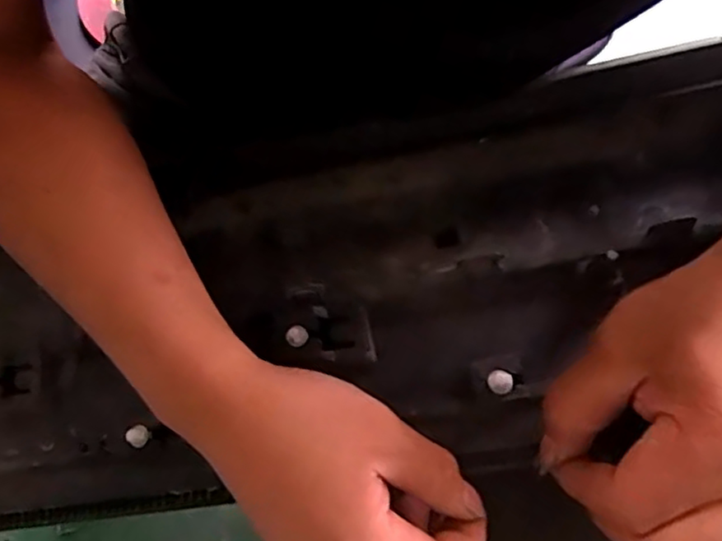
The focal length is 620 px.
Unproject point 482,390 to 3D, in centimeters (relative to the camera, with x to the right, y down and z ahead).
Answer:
(5.9, 6.0, 36.3)

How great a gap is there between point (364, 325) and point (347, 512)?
11.4cm

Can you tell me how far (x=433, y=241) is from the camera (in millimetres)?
381

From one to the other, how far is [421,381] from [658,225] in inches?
6.08

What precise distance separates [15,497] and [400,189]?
295mm

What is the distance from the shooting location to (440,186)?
0.387 m

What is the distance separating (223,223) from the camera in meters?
0.380

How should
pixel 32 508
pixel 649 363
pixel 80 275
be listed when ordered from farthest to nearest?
pixel 32 508, pixel 649 363, pixel 80 275

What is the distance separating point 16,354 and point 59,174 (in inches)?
5.96

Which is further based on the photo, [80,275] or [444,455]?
[444,455]

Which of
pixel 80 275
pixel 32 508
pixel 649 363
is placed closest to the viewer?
pixel 80 275

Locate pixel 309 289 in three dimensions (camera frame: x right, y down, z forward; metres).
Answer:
(-0.033, 0.010, 0.376)

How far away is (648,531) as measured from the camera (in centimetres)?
30.0

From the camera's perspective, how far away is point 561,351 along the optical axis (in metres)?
0.374

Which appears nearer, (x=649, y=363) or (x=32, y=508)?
(x=649, y=363)

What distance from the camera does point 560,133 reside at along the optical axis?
0.391m

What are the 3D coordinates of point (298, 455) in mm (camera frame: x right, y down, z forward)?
(-30, 78, 283)

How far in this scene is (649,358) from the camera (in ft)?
1.013

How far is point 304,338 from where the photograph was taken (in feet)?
1.182

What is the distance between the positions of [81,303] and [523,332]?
0.236m

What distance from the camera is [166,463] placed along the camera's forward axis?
35.6 cm

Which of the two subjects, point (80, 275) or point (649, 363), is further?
point (649, 363)

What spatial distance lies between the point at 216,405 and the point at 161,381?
26 mm
